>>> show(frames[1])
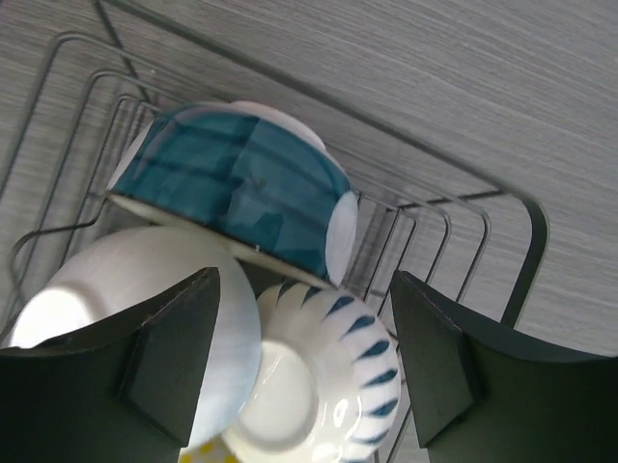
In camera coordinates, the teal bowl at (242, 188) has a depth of 133 millimeters.
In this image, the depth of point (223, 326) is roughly 162 millimeters.
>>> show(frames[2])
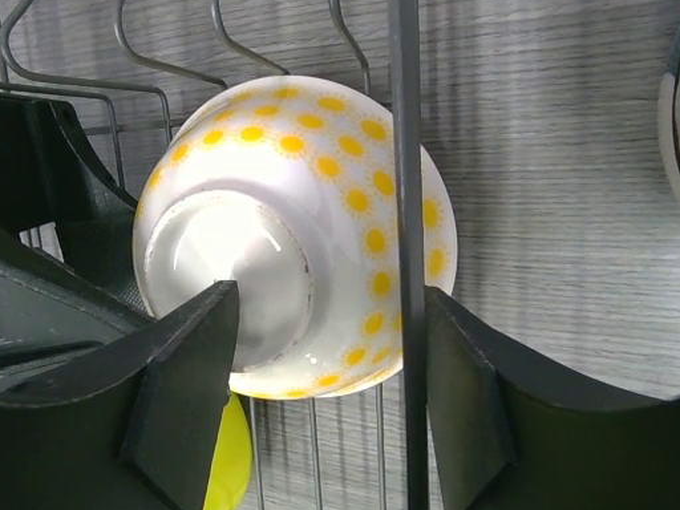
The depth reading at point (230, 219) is 137 millimeters.
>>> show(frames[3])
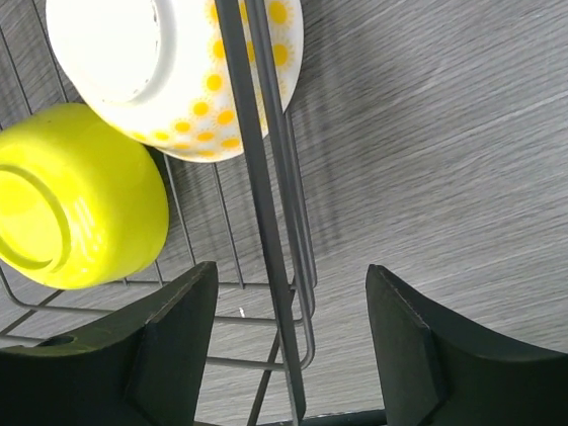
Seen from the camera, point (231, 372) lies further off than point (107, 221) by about 101 millimeters.
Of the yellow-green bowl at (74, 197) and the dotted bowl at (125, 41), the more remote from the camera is the yellow-green bowl.
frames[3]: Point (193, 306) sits 115 millimeters from the camera.
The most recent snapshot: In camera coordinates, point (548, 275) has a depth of 197 millimeters.
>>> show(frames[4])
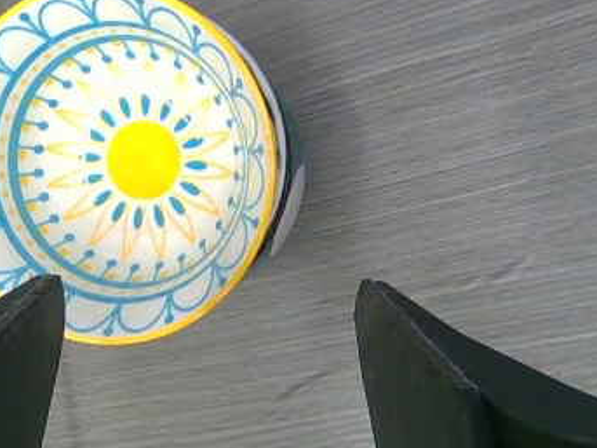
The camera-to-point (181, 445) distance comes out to 336 millimeters.
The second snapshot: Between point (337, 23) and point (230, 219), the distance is 107 millimeters.
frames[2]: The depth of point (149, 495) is 91 millimeters.
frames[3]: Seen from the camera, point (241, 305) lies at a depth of 273 millimeters.
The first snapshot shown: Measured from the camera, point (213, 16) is 240 millimeters away.
